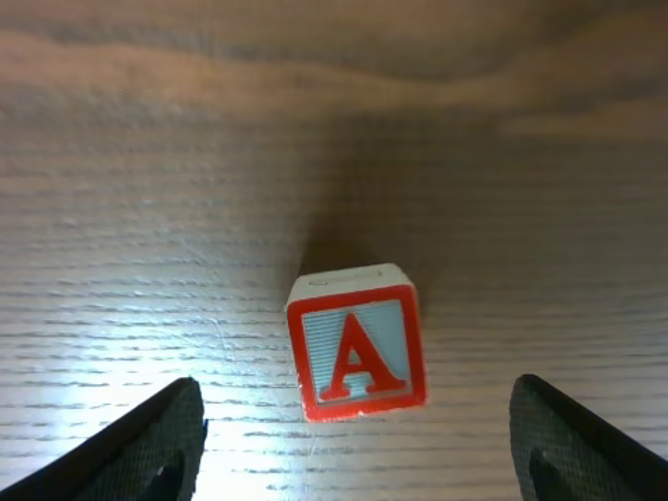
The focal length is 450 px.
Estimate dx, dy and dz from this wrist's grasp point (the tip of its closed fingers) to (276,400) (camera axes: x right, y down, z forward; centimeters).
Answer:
(-2.0, 1.0, 4.0)

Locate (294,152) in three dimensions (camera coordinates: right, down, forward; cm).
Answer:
(-1.1, -2.7, 12.7)

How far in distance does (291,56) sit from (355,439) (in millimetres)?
113

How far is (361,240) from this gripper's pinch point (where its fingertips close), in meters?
0.051

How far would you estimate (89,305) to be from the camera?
0.131 m

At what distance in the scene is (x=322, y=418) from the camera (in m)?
0.104

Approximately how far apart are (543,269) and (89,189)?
0.132m

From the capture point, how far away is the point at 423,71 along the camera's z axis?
0.408 ft

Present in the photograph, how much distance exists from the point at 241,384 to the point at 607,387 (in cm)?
11.2

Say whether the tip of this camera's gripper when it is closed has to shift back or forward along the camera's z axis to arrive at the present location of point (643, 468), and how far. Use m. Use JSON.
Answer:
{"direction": "back", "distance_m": 0.039}

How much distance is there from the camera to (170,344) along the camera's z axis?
133mm

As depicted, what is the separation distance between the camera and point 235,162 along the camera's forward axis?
0.127 meters

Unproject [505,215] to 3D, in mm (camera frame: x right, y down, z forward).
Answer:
(50, -10, 129)

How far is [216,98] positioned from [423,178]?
62 mm

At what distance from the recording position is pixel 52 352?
13.3 centimetres

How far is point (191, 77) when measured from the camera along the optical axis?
124 mm

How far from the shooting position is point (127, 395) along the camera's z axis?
13.5 centimetres

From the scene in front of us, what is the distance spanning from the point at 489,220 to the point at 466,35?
52 millimetres

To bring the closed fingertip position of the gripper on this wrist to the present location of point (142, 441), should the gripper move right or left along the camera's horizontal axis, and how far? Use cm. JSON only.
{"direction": "left", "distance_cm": 3.5}

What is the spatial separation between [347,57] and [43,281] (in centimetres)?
10.6

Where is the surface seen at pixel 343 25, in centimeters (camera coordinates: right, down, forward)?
(0.3, -6.2, 12.3)

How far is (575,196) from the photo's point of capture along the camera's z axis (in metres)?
0.129
